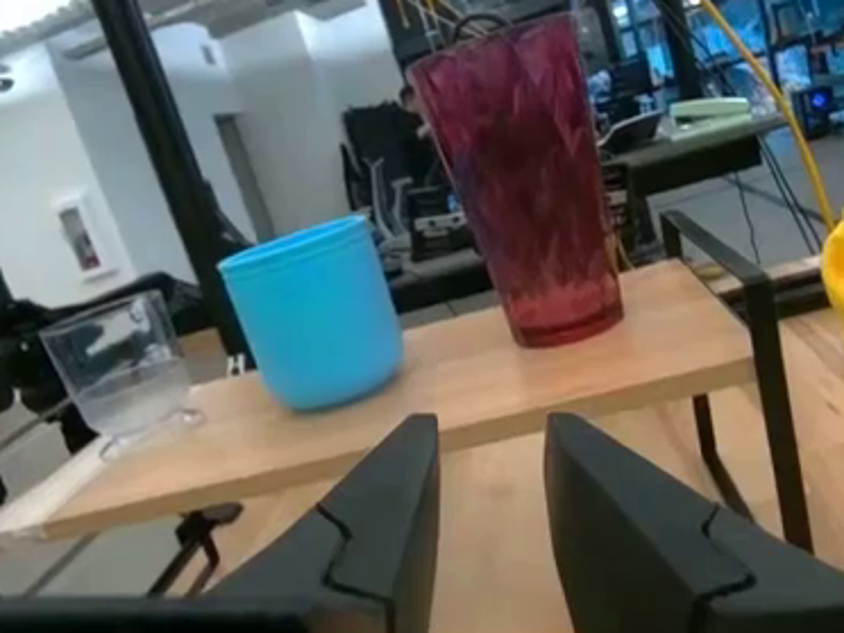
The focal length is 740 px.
- vertical gripper-frame offset to the tall dark red ribbed tumbler @ (500, 87)?
- Estimate: 34 millimetres up.
- How far away along the pointing direction is the tall dark red ribbed tumbler @ (500, 87) from the gripper fingertips?
- Looks like 273 millimetres.
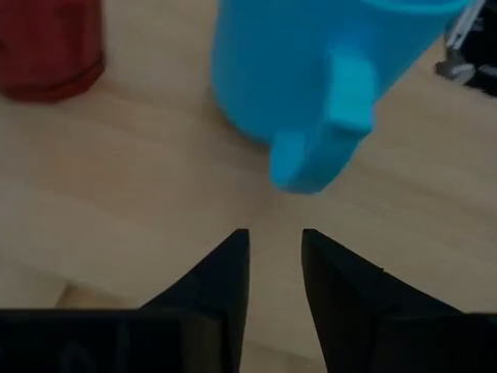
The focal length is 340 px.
- vertical gripper-frame offset to the blue mug @ (312, 56)?
- Estimate: 59 millimetres up.
- How far away along the pointing direction is the blue mug @ (312, 56) from the gripper fingertips?
- Looks like 13 millimetres.
